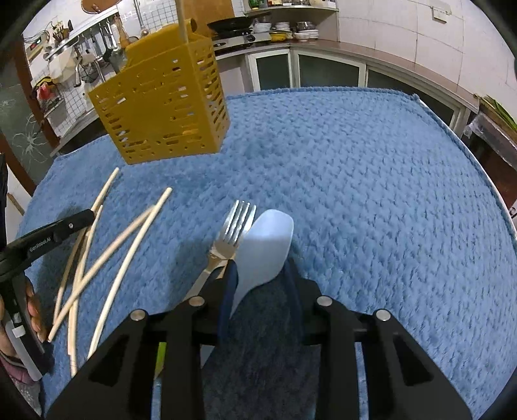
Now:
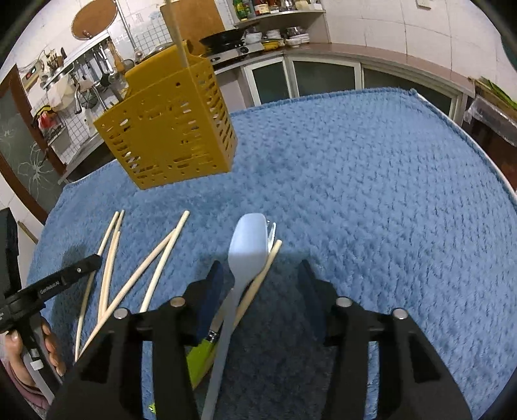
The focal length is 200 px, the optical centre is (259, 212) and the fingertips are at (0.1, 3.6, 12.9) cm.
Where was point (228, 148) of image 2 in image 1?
[219, 129]
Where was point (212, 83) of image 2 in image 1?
[210, 62]
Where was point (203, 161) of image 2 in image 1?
[192, 139]
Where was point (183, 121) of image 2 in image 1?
[176, 98]
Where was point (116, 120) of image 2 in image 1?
[110, 92]
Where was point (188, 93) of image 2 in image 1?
[185, 70]
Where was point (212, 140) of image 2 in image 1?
[203, 119]
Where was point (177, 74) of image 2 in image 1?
[175, 49]
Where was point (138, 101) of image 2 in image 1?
[134, 74]
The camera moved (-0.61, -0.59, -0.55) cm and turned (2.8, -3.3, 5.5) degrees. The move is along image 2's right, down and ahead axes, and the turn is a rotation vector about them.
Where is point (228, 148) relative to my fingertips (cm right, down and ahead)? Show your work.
Same point in image 1: (219, 129)
Lens distortion: small
Corrected for the turn = (219, 129) rotated by (-2.8, 3.3, -5.5) degrees = (224, 145)
Parallax in x = 224 - 228 = -4 px, too small to triangulate
Depth by eye ≈ 23.5 cm
Right of the camera ≈ -3.7 cm
Down from the camera ≈ -7.9 cm
From the fingertips = (right, down, depth) - fingertips = (-3.7, -7.9, 23.5) - (0.1, 3.6, 12.9) = (-3.8, -11.5, 10.6) cm
Would the fingertips close on that exact spot? no
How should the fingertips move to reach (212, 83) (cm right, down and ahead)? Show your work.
Same point in image 1: (210, 62)
Lens distortion: too large to triangulate
Depth by eye ≈ 18.9 cm
Right of the camera ≈ -5.4 cm
Down from the camera ≈ -14.8 cm
From the fingertips = (right, down, depth) - fingertips = (-5.4, -14.8, 18.9) - (0.1, 3.6, 12.9) = (-5.5, -18.4, 6.0) cm
Would the fingertips close on that exact spot? no
